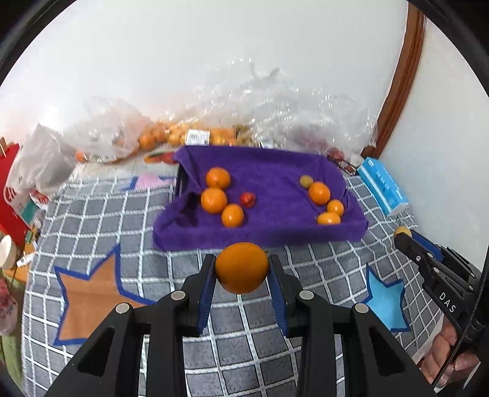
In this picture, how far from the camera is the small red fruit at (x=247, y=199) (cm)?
29.7 cm
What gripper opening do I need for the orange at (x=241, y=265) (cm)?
3.0 cm
